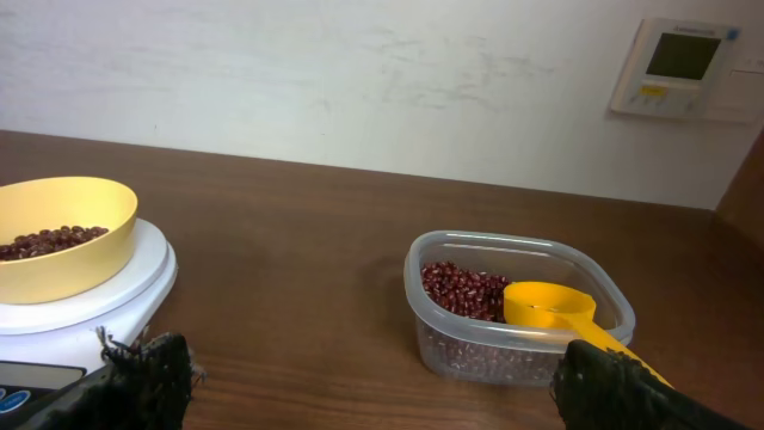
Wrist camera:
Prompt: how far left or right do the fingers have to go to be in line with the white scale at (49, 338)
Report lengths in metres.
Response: 0.224m to the left

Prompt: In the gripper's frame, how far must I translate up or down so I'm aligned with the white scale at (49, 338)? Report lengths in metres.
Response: 0.114m down

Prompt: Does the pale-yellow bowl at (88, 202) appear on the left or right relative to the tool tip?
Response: left

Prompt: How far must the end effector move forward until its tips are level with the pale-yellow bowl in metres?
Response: around 0.232m

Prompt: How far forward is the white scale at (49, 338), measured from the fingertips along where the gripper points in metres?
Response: around 0.128m

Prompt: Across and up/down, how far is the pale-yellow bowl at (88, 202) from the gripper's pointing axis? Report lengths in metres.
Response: 0.251m to the left, then 0.057m down

